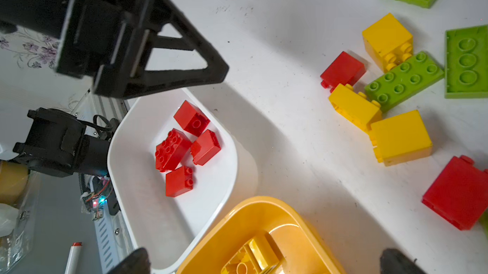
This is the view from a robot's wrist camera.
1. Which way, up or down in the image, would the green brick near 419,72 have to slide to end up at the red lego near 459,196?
down
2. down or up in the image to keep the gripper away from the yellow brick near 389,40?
down
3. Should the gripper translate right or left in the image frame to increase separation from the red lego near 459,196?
left
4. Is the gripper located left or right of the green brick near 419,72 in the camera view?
left
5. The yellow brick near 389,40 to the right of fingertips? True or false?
true
